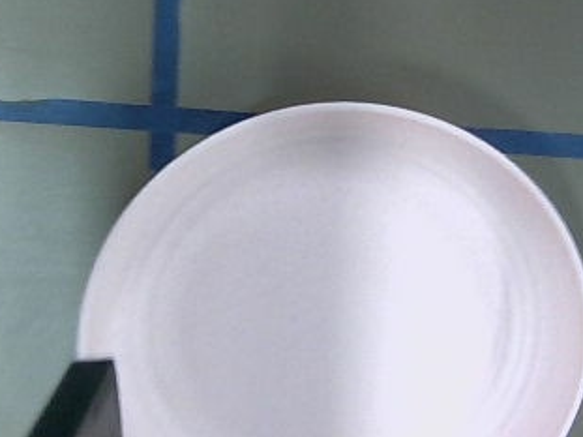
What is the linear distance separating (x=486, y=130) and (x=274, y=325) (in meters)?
0.11

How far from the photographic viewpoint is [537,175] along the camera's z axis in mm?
347

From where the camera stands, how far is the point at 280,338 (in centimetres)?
35.4

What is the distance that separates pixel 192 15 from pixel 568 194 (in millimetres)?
165

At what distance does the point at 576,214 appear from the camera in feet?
1.16

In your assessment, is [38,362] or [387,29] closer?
[387,29]

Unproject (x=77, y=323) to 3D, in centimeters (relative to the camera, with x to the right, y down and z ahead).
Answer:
(-8.4, 4.1, 35.0)

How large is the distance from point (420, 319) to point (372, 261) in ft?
0.11

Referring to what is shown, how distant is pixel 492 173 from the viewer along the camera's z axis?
0.32 m

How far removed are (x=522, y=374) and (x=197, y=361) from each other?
0.13m

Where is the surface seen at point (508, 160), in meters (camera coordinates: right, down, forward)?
(0.086, -0.023, 0.345)

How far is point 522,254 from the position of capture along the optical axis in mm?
343

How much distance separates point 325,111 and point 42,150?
107mm

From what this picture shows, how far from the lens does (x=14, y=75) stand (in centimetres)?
31.9

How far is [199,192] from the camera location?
32.4 cm

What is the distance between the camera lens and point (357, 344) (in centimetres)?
35.9

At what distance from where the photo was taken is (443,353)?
0.36 metres

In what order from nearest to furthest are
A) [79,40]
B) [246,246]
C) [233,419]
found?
[79,40] → [246,246] → [233,419]

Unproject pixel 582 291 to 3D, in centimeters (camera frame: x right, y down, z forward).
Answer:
(11.2, 2.8, 33.6)

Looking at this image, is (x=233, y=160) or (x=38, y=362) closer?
(x=233, y=160)

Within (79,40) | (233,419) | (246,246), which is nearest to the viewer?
(79,40)
